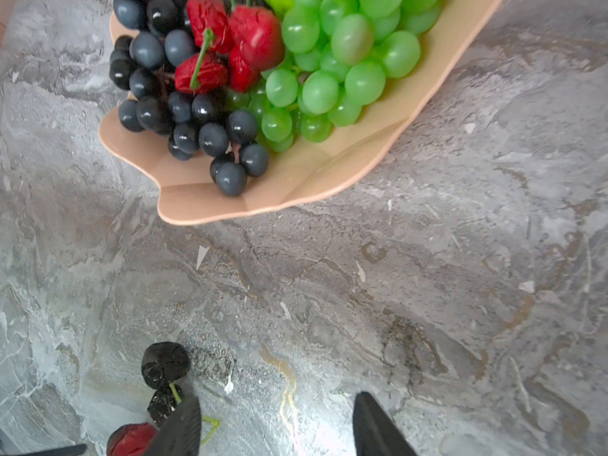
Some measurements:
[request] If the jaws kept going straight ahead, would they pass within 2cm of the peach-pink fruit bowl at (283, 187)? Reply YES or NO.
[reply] NO
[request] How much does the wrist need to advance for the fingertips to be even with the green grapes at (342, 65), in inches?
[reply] 3.9
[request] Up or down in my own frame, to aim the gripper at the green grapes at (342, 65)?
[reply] up
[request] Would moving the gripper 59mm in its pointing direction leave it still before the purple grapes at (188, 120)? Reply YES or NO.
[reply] YES
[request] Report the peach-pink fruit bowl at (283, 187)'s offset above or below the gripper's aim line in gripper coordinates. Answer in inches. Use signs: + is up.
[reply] +1.6
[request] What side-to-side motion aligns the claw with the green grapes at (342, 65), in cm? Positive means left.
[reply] -3.5
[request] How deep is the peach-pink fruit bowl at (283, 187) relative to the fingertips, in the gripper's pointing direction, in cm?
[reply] 9.7
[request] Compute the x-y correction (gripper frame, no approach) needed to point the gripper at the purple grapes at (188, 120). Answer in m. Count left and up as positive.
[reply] +0.050, +0.071
